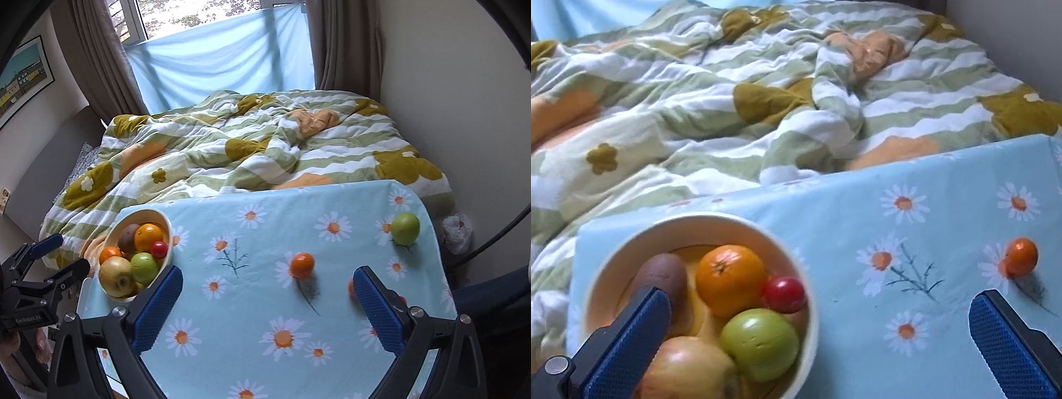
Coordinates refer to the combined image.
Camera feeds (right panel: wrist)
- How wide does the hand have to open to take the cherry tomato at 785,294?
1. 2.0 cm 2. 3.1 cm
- 2
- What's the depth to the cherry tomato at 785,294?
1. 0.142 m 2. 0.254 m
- 2
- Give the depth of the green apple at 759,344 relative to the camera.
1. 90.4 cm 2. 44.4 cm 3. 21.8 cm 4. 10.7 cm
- 3
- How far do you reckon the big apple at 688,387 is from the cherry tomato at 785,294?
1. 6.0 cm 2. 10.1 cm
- 2
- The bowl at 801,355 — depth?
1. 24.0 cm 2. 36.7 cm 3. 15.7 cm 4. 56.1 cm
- 1
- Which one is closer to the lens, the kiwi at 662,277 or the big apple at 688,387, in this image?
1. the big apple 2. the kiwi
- 1
